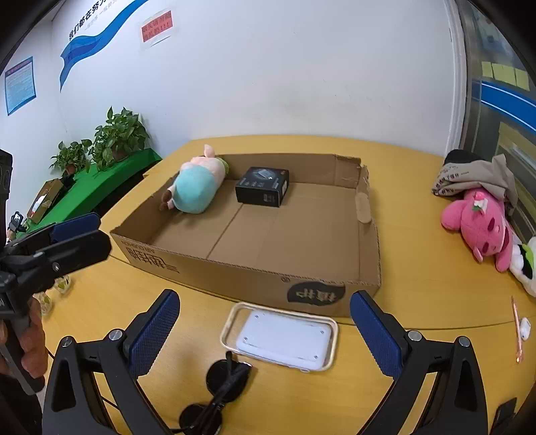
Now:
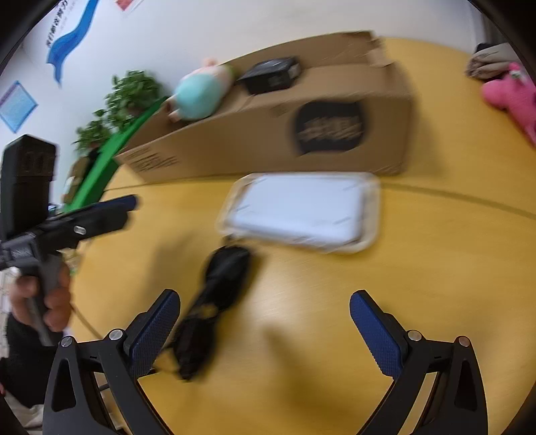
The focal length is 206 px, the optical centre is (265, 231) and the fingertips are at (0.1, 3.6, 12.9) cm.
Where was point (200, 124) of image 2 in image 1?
[210, 262]
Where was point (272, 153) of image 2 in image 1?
[267, 296]
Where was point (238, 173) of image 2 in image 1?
[232, 297]
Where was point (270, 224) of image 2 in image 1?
[266, 354]
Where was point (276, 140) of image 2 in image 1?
[274, 291]
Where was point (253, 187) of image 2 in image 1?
[249, 320]
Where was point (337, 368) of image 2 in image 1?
out of view
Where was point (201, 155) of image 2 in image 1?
[206, 278]
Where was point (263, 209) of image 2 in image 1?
[260, 342]
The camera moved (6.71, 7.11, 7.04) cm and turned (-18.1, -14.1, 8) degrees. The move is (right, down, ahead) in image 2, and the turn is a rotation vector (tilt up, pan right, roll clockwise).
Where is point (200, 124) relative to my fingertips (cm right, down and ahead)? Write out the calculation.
In image 1: (210, 262)
Lens distortion: too large to triangulate
Depth ≈ 17.6 cm
Right of the camera ≈ -6.3 cm
Down from the camera ≈ -10.5 cm
Offset = (right, down, depth) - fingertips = (-6.3, -10.5, 17.6) - (0.1, 3.6, 12.9) = (-6.4, -14.1, 4.7) cm
Is that point where the fingertips would close? no
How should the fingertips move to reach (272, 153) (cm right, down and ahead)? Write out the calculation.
In image 1: (267, 296)
Lens distortion: too large to triangulate
Depth ≈ 18.9 cm
Right of the camera ≈ 0.7 cm
Down from the camera ≈ -7.5 cm
Offset = (right, down, depth) - fingertips = (0.7, -7.5, 18.9) - (0.1, 3.6, 12.9) = (0.6, -11.1, 6.0) cm
Is that point where the fingertips would close? no
